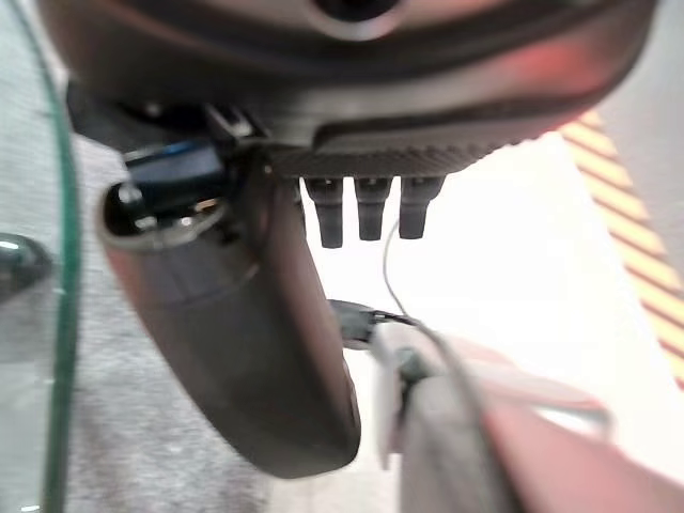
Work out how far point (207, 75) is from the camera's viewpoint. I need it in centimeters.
About 4.4 centimeters from the camera.
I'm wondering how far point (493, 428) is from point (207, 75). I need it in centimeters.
I'd say 12.2 centimeters.
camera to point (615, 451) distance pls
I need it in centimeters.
10.3 centimeters from the camera.
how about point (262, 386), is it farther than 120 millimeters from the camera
no
